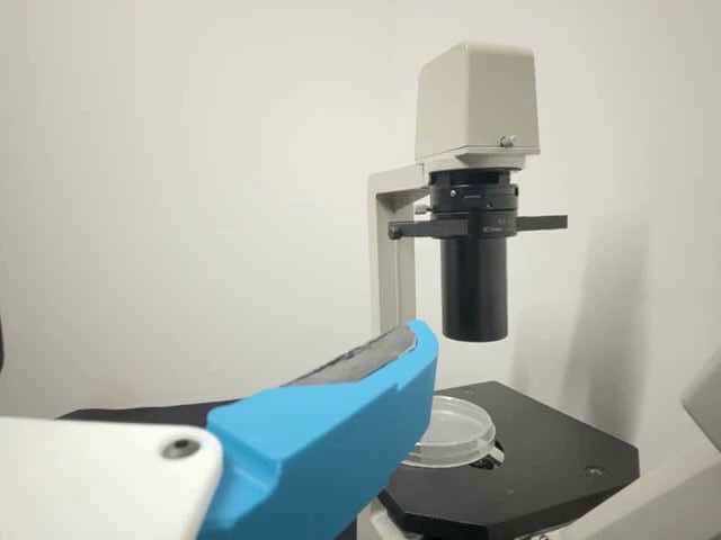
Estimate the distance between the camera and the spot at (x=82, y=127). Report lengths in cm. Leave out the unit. 93.1
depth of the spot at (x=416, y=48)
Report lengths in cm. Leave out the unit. 92.9
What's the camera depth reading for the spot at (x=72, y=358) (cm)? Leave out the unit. 100.9
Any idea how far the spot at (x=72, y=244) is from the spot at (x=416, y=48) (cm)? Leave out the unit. 76.2
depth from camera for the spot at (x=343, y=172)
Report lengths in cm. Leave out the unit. 100.6
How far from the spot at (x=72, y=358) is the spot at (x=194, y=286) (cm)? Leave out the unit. 28.2
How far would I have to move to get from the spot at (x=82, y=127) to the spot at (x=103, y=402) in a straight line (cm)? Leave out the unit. 55.2
